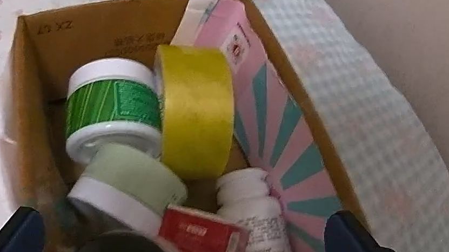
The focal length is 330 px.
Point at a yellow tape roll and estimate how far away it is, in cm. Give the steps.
Pixel: (193, 77)
Edges: (192, 47), (200, 179)
Size in the image = √((200 - 192)² + (179 - 47)²) = 132 px
Physical size ≈ 8.6 cm
Distance from the camera = focal length · physical size / size in the image = 330 · 8.6 / 132 = 21.5 cm
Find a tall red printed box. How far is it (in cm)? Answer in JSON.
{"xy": [211, 243], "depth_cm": 17.5}
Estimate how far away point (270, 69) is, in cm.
22.7
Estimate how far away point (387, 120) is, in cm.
35.4
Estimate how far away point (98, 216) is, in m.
0.184
